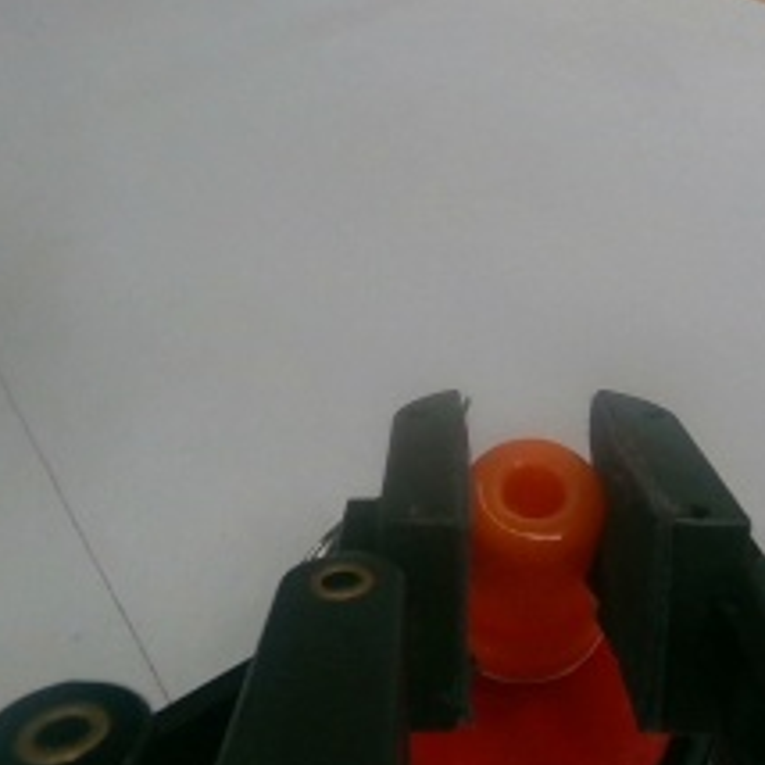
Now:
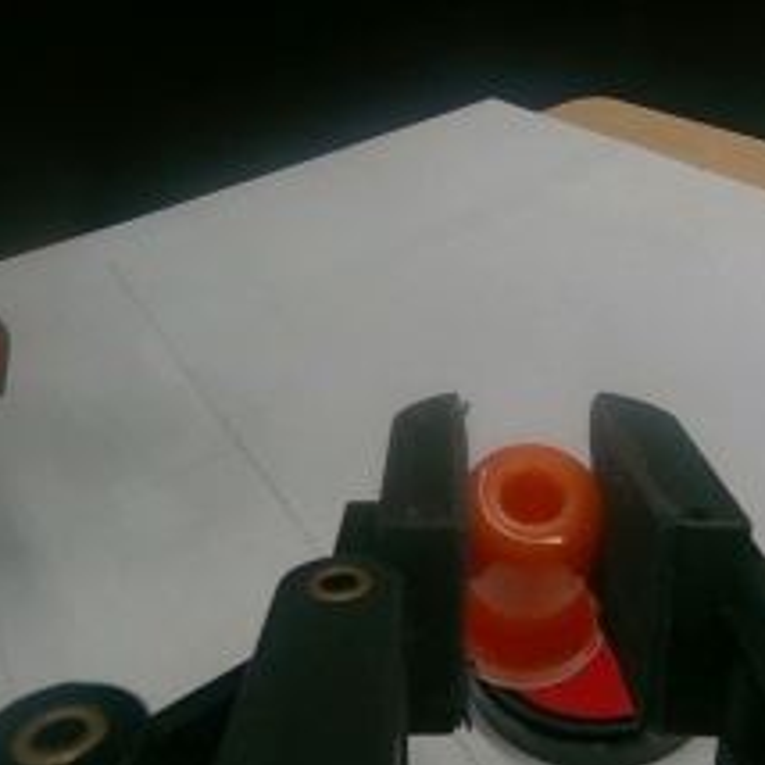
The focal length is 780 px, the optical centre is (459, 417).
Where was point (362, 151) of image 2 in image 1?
out of view
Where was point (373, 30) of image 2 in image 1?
out of view
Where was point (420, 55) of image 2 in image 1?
out of view
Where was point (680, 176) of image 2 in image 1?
out of view
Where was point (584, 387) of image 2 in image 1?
[501, 254]
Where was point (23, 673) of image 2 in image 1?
out of view
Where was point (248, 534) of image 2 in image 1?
out of view
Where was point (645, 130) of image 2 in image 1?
out of view
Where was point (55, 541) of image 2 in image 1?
out of view
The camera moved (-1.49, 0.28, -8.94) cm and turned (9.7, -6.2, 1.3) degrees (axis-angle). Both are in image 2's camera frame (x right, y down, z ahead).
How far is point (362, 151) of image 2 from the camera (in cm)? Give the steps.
Same point in image 1: out of view, so can't triangulate
Estimated depth ≈ 50.5 cm
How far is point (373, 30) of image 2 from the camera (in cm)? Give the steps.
Same point in image 1: out of view, so can't triangulate
Estimated depth ≈ 67.0 cm
